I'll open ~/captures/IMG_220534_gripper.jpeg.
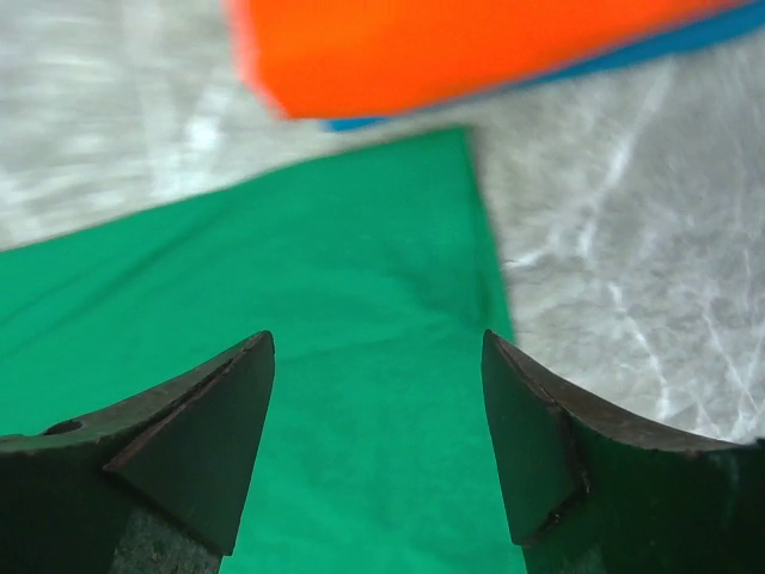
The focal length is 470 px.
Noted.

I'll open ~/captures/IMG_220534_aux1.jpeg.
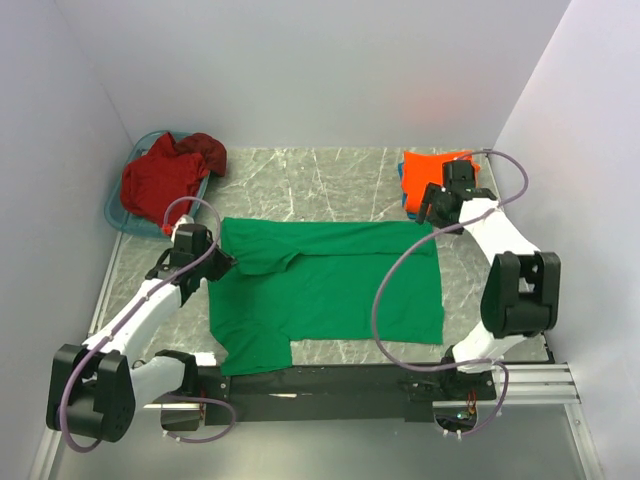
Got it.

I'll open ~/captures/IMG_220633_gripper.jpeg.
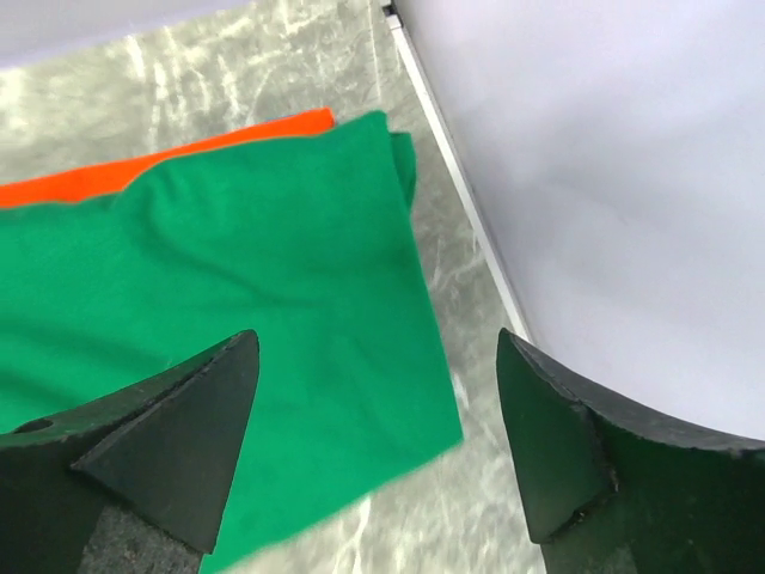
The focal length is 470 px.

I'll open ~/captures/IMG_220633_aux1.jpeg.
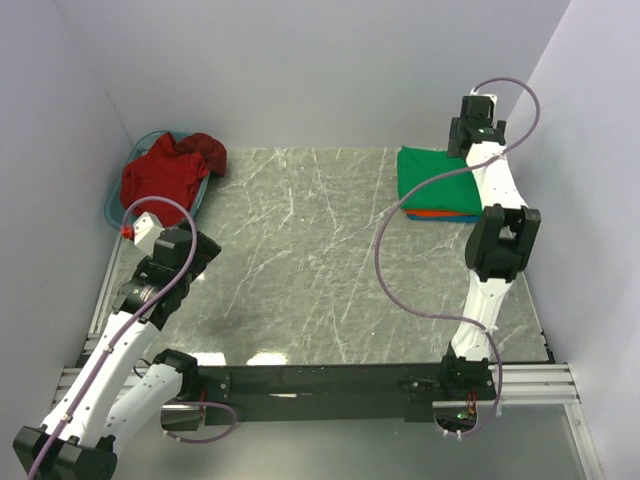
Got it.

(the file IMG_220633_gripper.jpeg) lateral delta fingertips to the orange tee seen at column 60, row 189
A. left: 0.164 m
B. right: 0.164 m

A

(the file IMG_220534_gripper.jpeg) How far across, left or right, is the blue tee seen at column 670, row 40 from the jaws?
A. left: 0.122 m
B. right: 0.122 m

B

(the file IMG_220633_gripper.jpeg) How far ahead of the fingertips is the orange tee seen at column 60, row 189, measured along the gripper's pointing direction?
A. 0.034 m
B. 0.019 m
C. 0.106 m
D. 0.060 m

C

